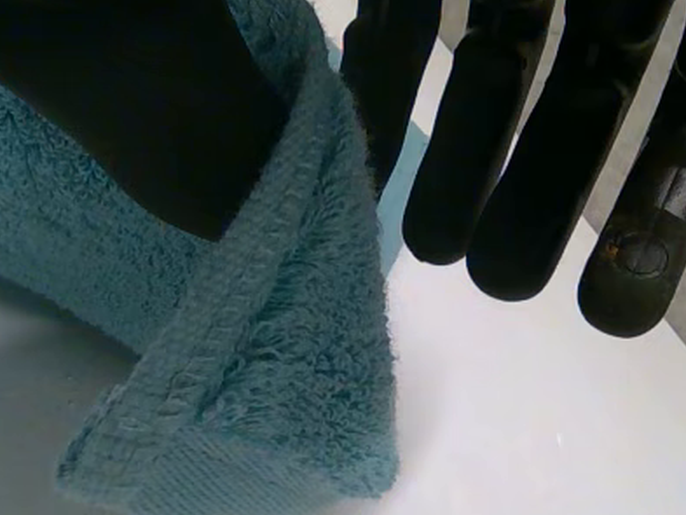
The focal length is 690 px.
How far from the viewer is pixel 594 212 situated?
64.6 cm

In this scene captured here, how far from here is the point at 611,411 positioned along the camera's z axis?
378 mm

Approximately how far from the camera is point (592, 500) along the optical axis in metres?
0.30

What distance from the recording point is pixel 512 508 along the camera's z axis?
9.83 inches

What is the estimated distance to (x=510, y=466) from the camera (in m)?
0.27

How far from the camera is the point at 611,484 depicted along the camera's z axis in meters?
0.32

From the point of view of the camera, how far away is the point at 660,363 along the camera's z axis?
0.51 metres

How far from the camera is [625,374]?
43.8cm
